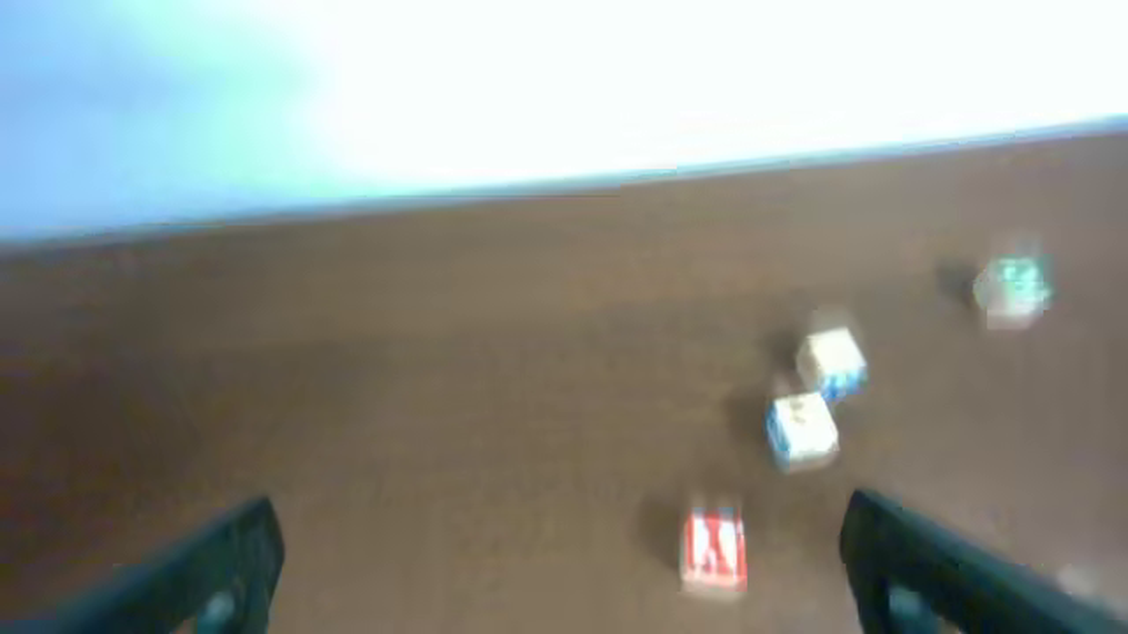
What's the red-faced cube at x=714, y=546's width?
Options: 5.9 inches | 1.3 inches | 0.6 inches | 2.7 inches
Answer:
1.3 inches
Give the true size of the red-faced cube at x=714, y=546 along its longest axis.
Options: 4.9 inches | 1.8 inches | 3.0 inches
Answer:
1.8 inches
